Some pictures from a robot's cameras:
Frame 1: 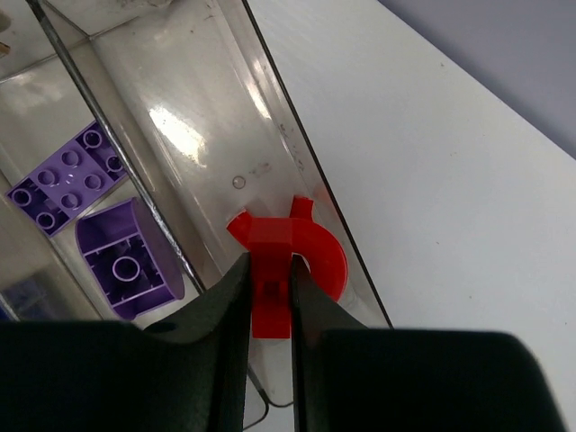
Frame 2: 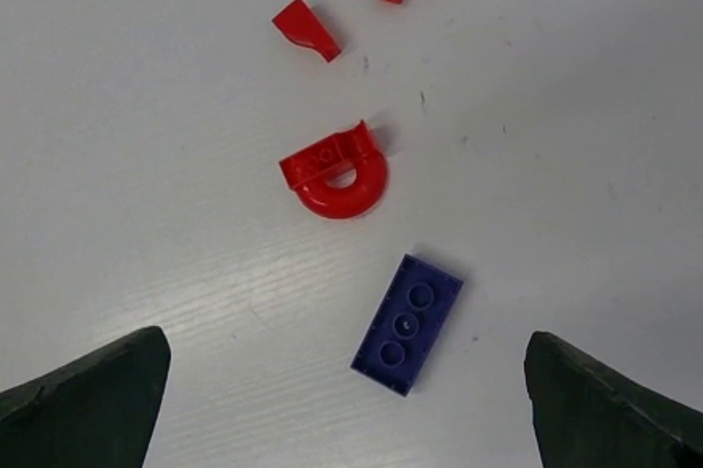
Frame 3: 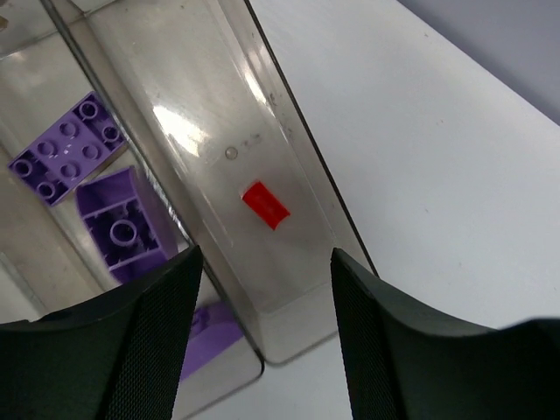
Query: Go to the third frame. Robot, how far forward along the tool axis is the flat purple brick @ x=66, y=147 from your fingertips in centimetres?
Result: About 6.2 centimeters.
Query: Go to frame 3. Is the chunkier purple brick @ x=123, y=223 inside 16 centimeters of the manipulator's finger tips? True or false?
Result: True.
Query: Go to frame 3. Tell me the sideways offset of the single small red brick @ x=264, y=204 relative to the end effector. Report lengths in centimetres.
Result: 0.4 centimeters to the left.
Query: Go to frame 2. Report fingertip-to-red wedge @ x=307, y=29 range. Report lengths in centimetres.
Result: About 22.6 centimeters.
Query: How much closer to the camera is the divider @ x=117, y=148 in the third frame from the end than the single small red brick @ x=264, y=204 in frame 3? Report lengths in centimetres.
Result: 6.7 centimeters.
